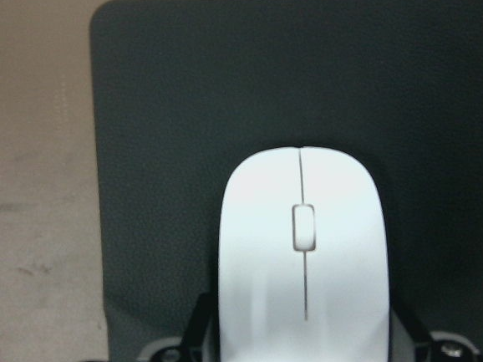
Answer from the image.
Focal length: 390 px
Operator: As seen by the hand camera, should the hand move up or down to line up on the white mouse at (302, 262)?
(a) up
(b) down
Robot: a
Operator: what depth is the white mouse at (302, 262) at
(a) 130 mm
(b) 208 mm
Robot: a
